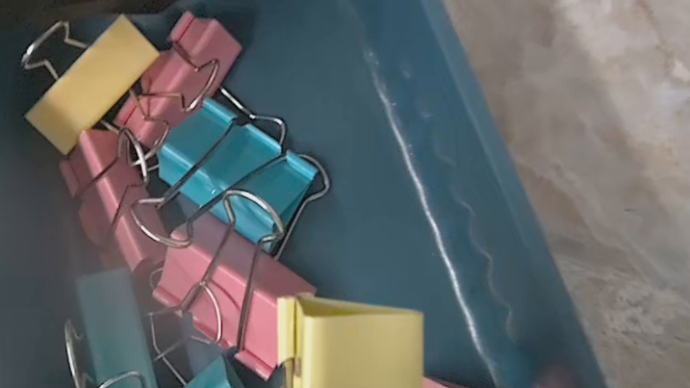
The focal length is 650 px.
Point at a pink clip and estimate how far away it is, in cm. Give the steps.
Position in the image: (217, 267)
Opposite edges: (203, 334), (264, 253)
Apparent size = sqrt((264 - 203)^2 + (334 - 253)^2) = 101 px
True size ≈ 3.5 cm
Distance from the camera = focal length * true size / apparent size = 650 * 3.5 / 101 = 22.5 cm
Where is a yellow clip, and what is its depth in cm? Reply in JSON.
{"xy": [82, 94], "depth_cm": 25.2}
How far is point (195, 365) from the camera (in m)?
0.234
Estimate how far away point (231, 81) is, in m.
0.259
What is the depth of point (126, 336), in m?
0.235
